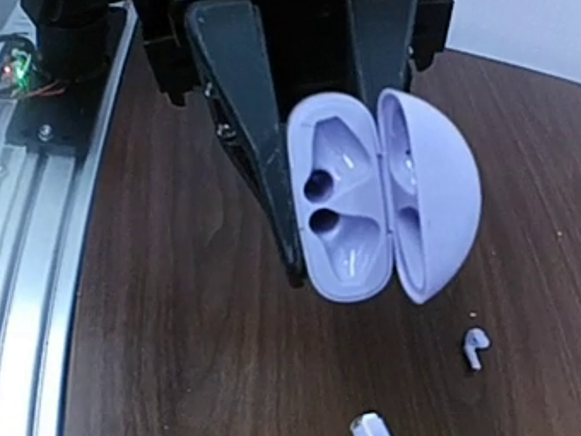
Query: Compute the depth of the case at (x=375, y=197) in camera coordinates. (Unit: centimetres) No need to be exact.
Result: 13 centimetres, roughly.
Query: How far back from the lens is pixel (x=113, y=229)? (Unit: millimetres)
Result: Roughly 398 millimetres.
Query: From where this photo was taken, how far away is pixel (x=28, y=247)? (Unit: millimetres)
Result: 372 millimetres.
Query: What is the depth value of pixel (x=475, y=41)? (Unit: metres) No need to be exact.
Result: Close to 0.73 metres.
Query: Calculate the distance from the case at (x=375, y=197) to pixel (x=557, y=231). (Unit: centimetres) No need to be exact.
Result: About 44 centimetres apart.
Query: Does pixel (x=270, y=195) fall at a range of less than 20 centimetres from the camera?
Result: yes
